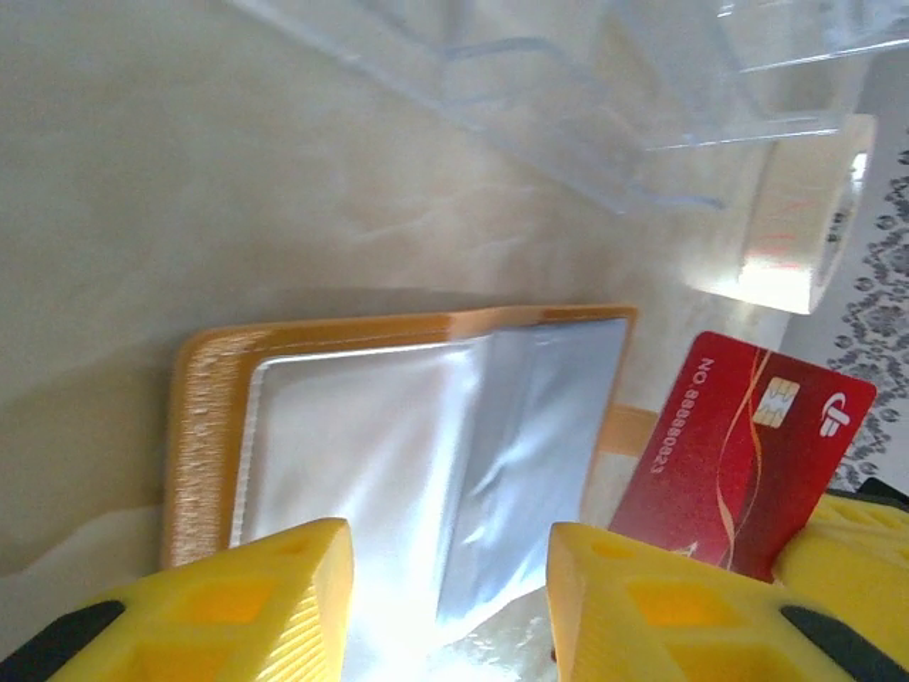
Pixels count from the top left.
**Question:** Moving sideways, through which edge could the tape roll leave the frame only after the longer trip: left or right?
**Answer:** left

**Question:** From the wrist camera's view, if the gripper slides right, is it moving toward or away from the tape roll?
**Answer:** toward

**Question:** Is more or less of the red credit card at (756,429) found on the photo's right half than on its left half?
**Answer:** more

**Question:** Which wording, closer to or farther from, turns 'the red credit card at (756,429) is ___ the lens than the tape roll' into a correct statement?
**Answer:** closer to

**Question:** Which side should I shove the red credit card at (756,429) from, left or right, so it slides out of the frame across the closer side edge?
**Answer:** left

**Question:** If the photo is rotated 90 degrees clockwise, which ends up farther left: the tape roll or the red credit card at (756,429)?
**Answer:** the red credit card

